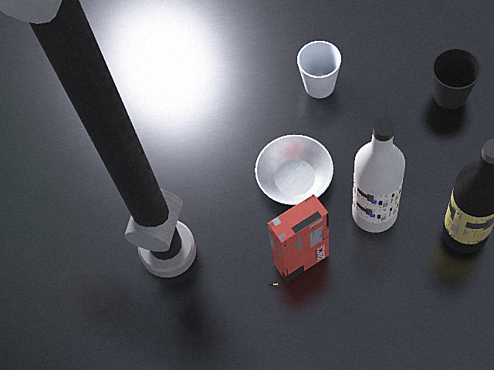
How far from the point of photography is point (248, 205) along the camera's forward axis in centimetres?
155.7

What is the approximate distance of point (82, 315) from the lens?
4.913ft

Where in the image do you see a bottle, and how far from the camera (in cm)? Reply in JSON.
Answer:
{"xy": [378, 179], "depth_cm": 134.1}

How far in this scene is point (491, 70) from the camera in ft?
5.347

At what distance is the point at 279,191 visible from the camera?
5.106ft

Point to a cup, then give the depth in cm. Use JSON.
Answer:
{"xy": [319, 65], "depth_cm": 163.3}

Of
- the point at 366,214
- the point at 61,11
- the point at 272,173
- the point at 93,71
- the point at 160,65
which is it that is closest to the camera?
the point at 61,11

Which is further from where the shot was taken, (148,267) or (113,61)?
(113,61)

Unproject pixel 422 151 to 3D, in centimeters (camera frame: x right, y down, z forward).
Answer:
(30.6, -5.9, 157.3)

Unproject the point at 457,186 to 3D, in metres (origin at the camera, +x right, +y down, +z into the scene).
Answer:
(0.311, 0.002, 1.334)

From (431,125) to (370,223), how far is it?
9.28 inches

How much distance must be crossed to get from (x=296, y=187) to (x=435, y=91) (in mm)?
298

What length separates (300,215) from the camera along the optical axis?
1.347 meters

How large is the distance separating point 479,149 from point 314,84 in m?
0.308

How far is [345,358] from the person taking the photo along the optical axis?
1429 millimetres

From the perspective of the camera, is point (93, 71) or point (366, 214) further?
point (366, 214)

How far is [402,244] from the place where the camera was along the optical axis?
150.2cm

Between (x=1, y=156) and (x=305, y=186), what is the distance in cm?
55.6

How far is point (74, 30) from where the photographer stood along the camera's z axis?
91.6 centimetres
